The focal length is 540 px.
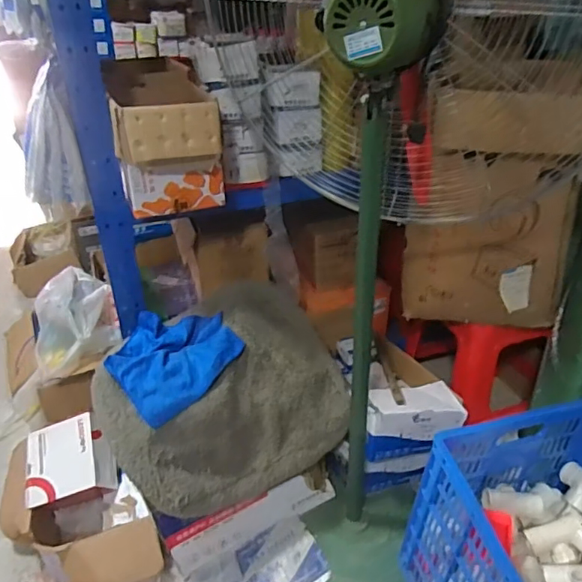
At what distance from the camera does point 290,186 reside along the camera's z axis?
1.32 meters

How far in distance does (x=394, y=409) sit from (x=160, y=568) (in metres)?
0.66

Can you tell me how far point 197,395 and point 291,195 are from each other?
53.2 centimetres

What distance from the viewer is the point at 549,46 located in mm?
1140

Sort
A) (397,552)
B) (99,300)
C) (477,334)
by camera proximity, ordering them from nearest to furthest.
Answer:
(397,552) → (477,334) → (99,300)

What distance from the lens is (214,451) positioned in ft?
3.76

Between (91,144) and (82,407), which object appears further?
(82,407)

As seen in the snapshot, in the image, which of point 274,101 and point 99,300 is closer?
point 274,101

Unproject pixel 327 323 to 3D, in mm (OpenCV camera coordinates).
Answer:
(108, 97, 1602)

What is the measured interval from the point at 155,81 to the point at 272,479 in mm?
981

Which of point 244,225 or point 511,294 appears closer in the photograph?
point 511,294

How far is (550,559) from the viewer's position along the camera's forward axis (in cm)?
111.9

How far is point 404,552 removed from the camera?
120.7 cm

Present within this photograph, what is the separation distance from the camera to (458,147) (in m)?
1.03

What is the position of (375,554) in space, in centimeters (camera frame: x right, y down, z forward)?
(19.7, 61.7, 125.6)

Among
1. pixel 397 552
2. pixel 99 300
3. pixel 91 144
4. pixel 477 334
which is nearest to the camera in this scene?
pixel 91 144

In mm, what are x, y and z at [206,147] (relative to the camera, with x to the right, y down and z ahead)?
(-165, -281, 1051)

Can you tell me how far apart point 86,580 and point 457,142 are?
1232mm

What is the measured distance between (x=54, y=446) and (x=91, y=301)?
1.328 feet

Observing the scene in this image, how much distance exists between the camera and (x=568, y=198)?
3.868 ft

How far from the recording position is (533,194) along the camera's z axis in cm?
113.1

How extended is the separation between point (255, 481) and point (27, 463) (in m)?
0.58

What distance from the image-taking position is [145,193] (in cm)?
111.1
